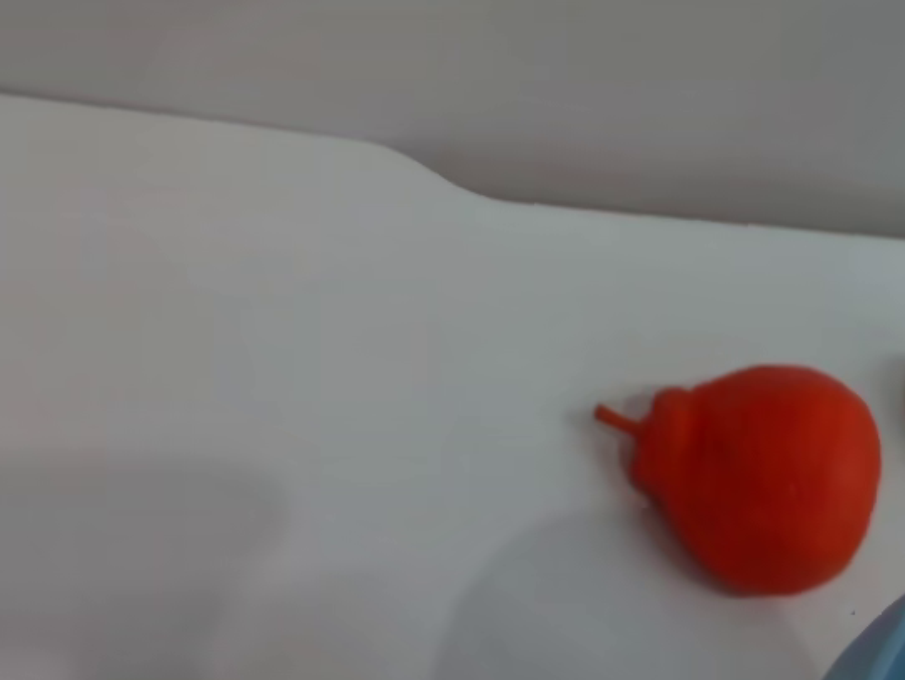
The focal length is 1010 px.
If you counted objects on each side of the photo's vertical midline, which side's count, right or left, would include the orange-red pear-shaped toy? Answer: Right.
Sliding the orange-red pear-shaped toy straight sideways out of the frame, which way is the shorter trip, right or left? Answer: Right.
